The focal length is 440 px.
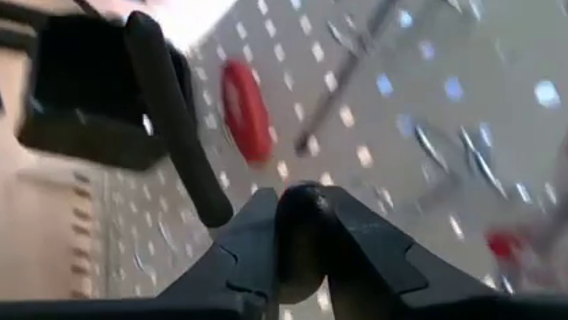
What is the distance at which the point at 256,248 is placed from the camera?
74 millimetres

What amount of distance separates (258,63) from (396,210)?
13.8cm

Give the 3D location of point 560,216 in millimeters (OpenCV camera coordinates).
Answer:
(100, 20, 165)

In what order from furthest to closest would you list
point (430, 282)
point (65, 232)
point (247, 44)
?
point (65, 232) > point (247, 44) > point (430, 282)

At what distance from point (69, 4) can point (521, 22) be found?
2.047 feet

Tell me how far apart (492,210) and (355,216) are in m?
0.116

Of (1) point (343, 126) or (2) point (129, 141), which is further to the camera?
(2) point (129, 141)

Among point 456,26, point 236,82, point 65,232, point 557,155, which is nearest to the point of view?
point 557,155

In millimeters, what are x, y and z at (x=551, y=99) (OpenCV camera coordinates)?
(102, -23, 172)

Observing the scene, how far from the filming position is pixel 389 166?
0.217 m

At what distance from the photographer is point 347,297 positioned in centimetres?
8.0

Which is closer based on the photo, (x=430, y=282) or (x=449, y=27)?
(x=430, y=282)

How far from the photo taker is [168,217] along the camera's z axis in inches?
13.21

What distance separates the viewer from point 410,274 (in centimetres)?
6.6

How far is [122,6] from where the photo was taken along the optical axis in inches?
27.54

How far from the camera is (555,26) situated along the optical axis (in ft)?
0.567

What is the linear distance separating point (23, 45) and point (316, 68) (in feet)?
1.465

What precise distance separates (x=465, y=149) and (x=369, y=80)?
62mm

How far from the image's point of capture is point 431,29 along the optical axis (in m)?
0.209

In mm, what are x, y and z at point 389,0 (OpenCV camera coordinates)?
(55, -83, 226)

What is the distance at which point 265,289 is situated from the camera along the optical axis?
63 millimetres

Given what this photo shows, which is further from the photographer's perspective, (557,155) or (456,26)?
(456,26)

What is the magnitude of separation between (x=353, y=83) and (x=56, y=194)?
0.357 metres
